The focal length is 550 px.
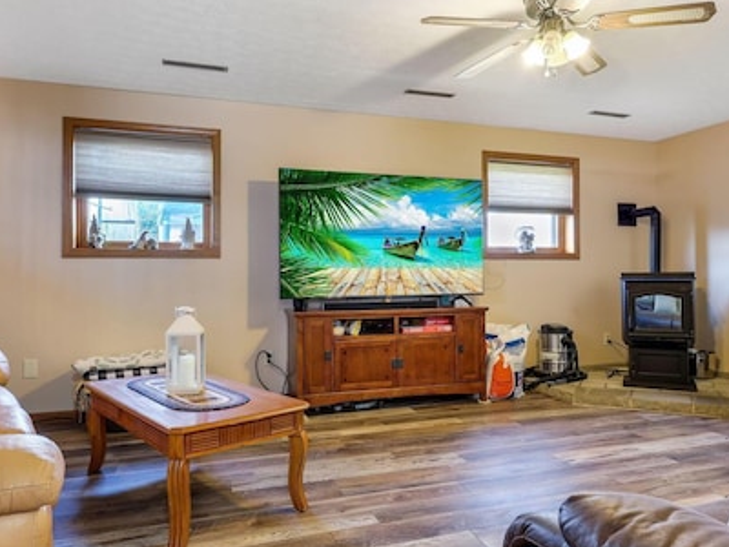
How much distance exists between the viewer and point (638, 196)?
5.57m

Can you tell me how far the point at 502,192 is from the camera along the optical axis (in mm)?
5191

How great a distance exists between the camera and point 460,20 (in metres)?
2.37

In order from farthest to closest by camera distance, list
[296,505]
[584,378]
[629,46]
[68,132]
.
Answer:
[584,378] → [68,132] → [629,46] → [296,505]

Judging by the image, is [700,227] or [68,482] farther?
[700,227]

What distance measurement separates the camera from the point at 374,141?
4749 millimetres

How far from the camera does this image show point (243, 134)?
4.42 meters

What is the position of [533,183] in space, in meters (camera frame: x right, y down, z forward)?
(1.65, -0.88, 5.28)

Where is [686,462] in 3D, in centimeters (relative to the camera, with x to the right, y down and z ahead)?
(183, 107, 303)

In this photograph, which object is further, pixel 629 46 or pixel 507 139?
pixel 507 139

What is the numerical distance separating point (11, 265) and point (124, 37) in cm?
185

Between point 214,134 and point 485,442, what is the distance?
3.03 meters

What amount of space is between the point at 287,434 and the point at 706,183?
4714mm

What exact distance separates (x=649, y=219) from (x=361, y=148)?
3.10 metres

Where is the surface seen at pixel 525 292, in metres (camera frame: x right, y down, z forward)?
(1.55, 0.18, 5.18)

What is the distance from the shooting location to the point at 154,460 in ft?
10.4

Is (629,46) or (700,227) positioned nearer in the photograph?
(629,46)

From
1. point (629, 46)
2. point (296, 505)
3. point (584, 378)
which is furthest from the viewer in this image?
point (584, 378)

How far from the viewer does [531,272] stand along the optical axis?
5.21 meters

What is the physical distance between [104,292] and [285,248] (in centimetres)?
134

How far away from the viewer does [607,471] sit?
290 centimetres

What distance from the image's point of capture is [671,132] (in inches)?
206

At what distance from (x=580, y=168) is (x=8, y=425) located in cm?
504
